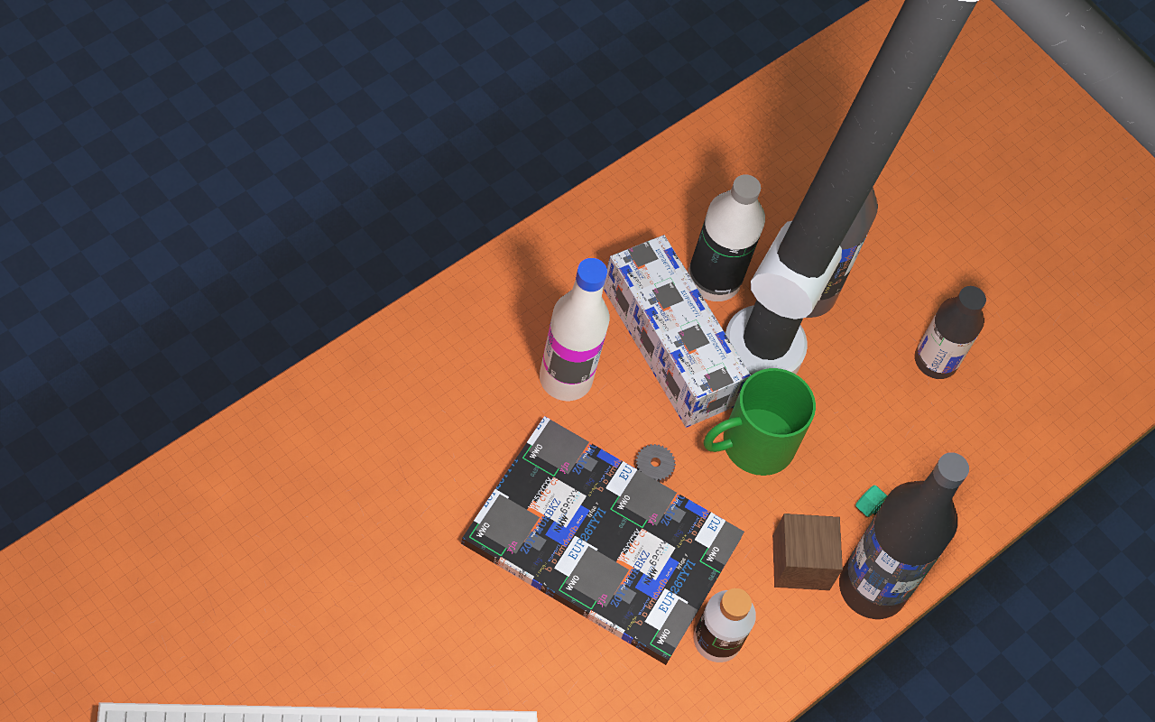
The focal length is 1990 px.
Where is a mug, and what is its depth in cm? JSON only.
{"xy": [771, 412], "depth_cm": 221.5}
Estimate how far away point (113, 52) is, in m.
3.12
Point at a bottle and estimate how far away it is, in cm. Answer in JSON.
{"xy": [903, 541], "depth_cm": 195.2}
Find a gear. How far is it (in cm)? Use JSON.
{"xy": [655, 457], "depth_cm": 216.4}
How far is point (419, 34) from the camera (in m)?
3.21
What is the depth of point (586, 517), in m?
2.11
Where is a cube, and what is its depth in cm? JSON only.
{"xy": [807, 551], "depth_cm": 207.7}
